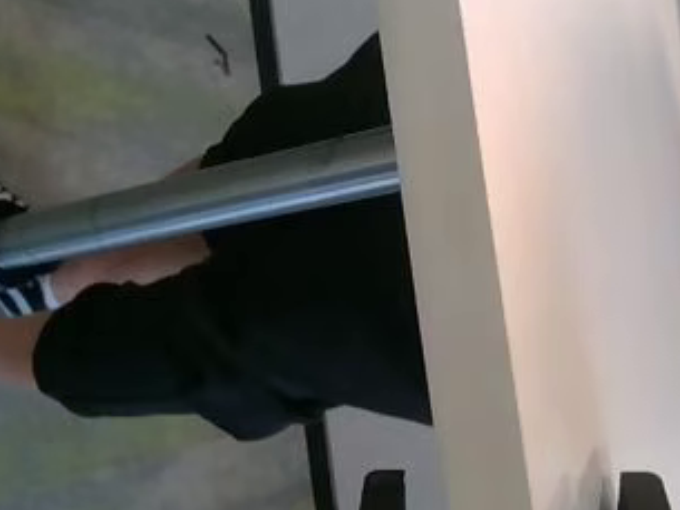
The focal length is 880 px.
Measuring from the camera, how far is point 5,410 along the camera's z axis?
105.0cm

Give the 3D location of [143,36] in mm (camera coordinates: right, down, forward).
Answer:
(-280, -316, 1324)

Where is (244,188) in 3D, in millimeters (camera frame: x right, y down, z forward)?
(-42, -30, 403)

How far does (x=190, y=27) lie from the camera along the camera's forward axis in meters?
1.41

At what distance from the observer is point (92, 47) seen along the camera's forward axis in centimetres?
124.0

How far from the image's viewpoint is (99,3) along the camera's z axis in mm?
1261

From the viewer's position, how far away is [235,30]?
1503 mm

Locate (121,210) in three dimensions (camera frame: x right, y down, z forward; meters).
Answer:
(-0.105, -0.022, 0.446)

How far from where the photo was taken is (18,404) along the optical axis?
3.493 ft

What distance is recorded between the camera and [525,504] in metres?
0.14

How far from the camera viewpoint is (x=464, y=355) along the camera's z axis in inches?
5.55

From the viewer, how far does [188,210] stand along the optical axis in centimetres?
42.2
